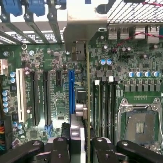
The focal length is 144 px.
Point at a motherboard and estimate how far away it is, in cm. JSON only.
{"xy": [55, 59], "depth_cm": 23.3}
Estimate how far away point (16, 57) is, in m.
0.232
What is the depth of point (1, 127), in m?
0.215
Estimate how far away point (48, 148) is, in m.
0.100
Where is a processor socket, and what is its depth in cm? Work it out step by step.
Pixel: (140, 125)
Edges: (117, 121), (161, 121)
Size in the image = 161 − 117 = 44 px
Real size ≈ 7.3 cm
Distance from the camera = focal length × real size ÷ size in the image = 144 × 7.3 ÷ 44 = 23.9 cm
